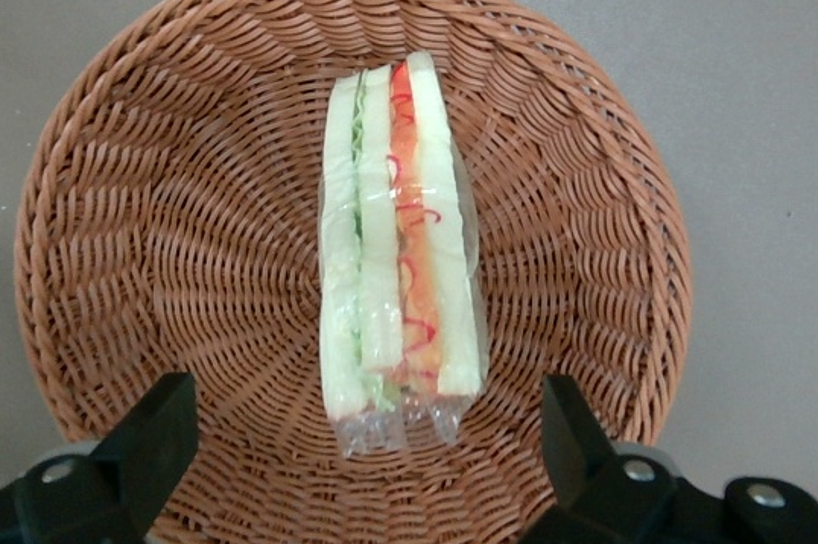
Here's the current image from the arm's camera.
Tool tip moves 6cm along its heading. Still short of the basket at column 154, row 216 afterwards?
Yes.
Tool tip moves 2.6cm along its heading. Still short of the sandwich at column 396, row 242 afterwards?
Yes.
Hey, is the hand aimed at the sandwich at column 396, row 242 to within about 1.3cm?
No.
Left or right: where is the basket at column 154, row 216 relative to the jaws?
To line up with the basket at column 154, row 216, the gripper must shift left.
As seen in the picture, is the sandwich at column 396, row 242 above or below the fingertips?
The sandwich at column 396, row 242 appears above the fingertips in the picture.
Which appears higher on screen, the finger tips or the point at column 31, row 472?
In the camera image, the finger tips appear higher than the point at column 31, row 472.
